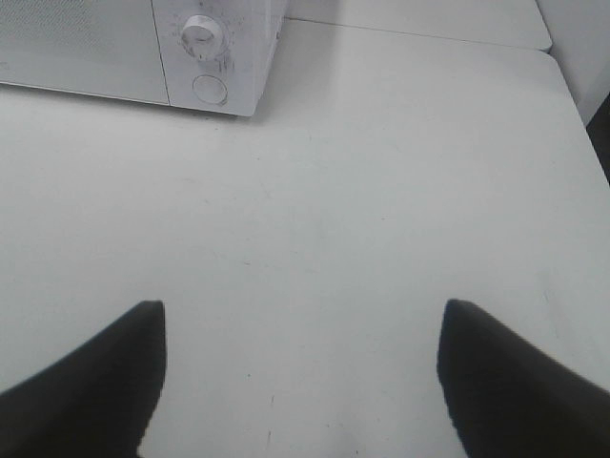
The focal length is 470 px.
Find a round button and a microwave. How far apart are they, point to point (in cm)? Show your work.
Round button: at (211, 90), depth ≈ 49.5 cm
Microwave: at (197, 54), depth ≈ 44.6 cm
Gap in the image plane ≈ 2.0 cm
Depth gap = 49.5 - 44.6 = 4.9 cm
Total distance = √(gap in the image plane² + depth gap²) = √(2.0² + 4.9²) = 5.3 cm
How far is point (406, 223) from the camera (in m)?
0.46
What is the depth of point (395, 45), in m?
0.67
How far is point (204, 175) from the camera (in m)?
0.48
